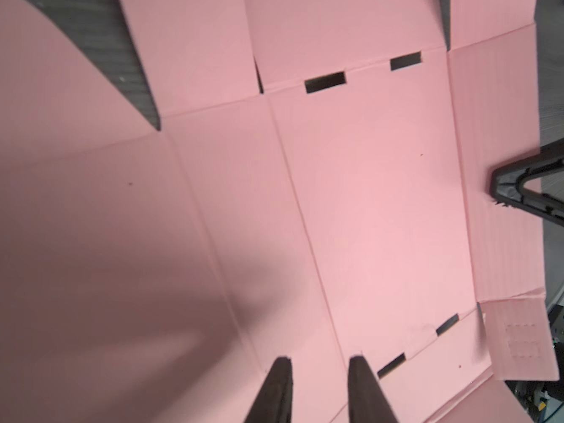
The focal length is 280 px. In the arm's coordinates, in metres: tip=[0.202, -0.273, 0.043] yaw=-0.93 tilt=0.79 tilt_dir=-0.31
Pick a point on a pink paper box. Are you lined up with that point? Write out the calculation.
Pink paper box: at (126, 260)
Going straight down, the gripper lands at: (274, 345)
Error right in the image ≈ -0.050 m
Error up in the image ≈ 0.038 m
Image right, in the arm's axes = (cos(yaw), sin(yaw)) = (cos(-0.93), sin(-0.93)) = (0.598, -0.802)
Image up, in the arm's axes = (-sin(yaw), cos(yaw)) = (0.802, 0.598)
Move = error right * image right + error up * image up = -0.050 * (0.598, -0.802) + 0.038 * (0.802, 0.598) = (0.001, 0.063) m
Goal = tip + move = (0.202, -0.273) + (0.001, 0.063) = (0.203, -0.210) m
Length of the move = sqrt(0.001^2 + 0.063^2) = 0.063 m
Lined up (within 0.02 m)? 0.063 >= 0.02, so no
